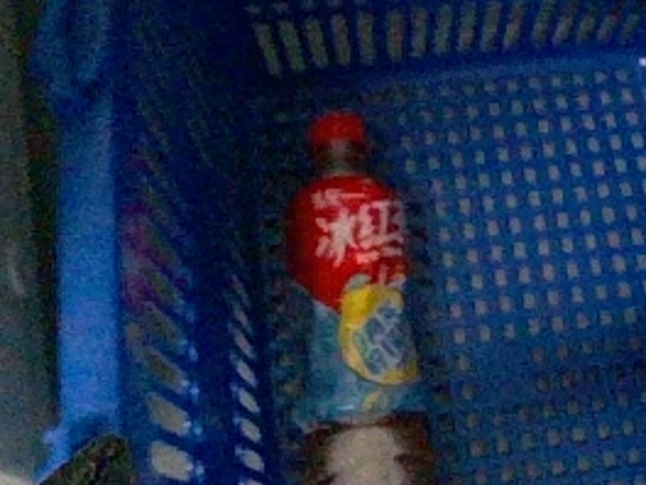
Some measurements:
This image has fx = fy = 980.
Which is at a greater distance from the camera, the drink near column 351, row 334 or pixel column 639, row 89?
pixel column 639, row 89
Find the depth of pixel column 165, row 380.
approx. 35.0 cm
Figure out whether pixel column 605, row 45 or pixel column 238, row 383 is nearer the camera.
pixel column 238, row 383
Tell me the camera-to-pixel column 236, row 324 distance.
approx. 45.7 cm
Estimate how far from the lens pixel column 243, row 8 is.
approx. 52.3 cm
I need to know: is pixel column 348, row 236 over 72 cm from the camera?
no
